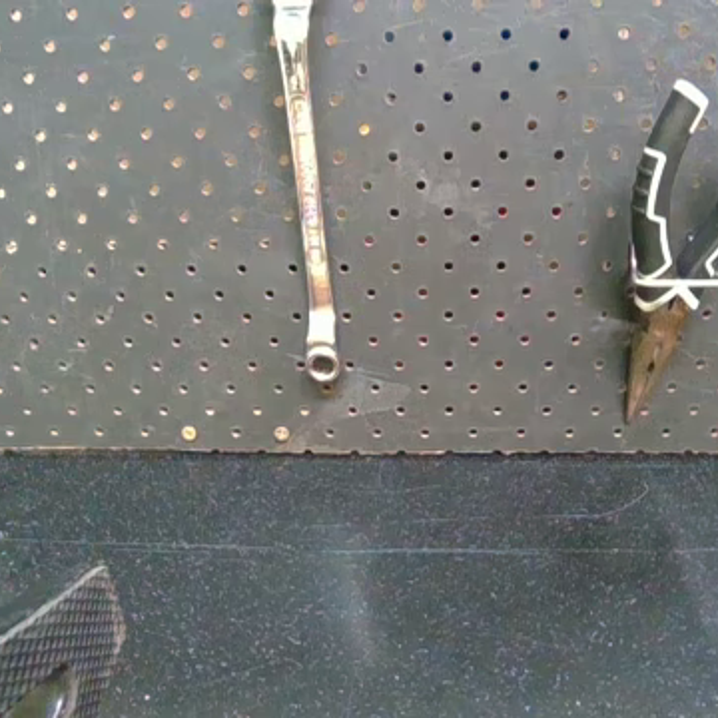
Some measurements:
tool tip to the wrench seen at x=308, y=200, distance please
A rough figure will do. Reply in plain English.
Answer: Straight-line range from the fingertips to the wrench seen at x=308, y=200: 25 centimeters.
